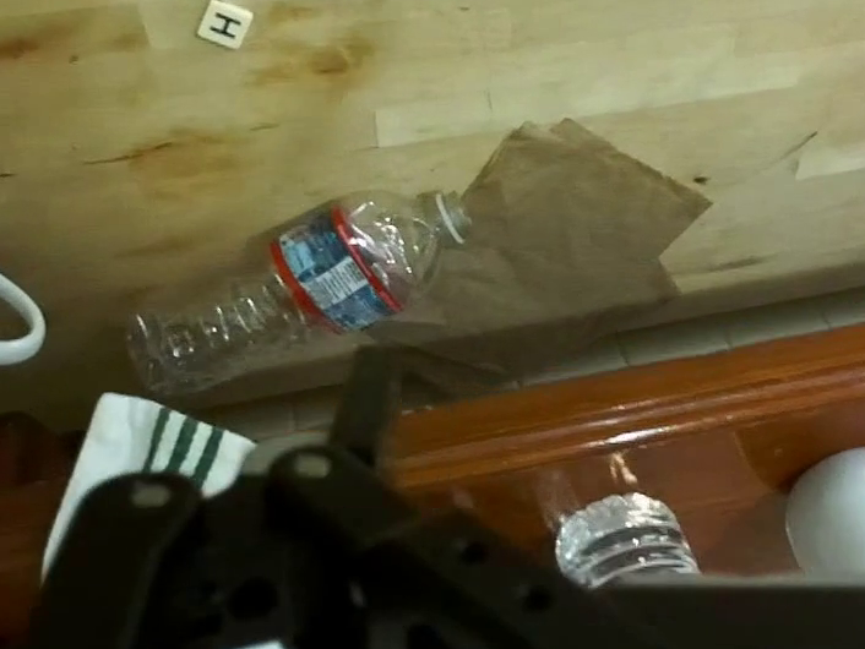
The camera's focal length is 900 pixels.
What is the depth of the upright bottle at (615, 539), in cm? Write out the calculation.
Actual size ≈ 6.4 cm
Endpoints: (555, 548), (681, 530)
Apparent size = √((681 − 555)² + (548 − 530)²) = 127 px
Distance = focal length × actual size / apparent size = 900 × 6.4 / 127 = 45.4 cm
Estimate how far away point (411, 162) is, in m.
0.473
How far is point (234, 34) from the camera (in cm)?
39.5
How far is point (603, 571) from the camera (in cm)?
43.6
